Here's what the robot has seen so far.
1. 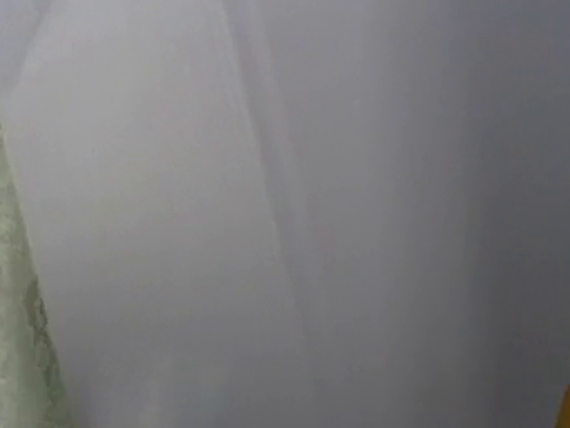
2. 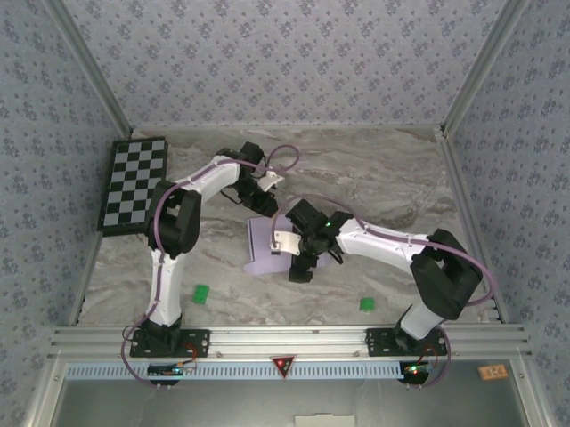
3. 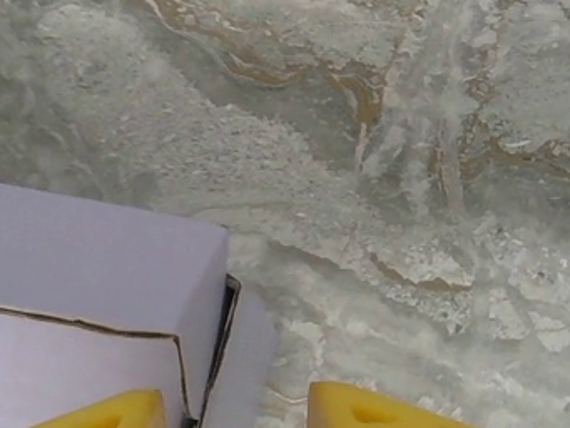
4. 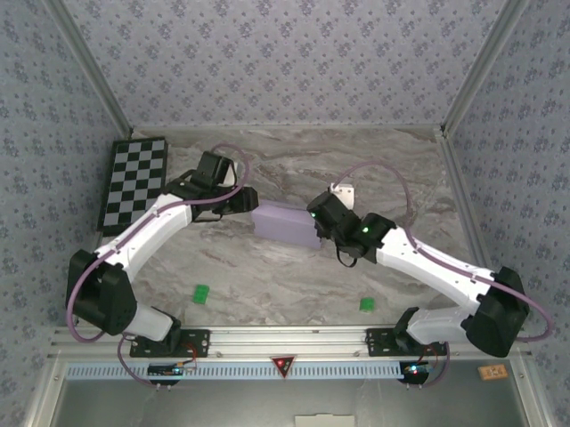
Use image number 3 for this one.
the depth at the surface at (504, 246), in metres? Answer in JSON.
{"estimate_m": 0.267}
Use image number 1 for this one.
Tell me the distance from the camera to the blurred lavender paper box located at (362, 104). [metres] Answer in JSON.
{"estimate_m": 0.147}
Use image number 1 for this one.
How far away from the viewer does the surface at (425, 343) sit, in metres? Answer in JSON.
{"estimate_m": 0.155}
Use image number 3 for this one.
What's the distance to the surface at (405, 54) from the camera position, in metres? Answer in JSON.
{"estimate_m": 0.289}
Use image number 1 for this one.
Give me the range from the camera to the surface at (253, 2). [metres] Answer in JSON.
{"estimate_m": 0.141}
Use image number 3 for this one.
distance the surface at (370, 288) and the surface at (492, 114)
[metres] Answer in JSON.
{"estimate_m": 0.091}
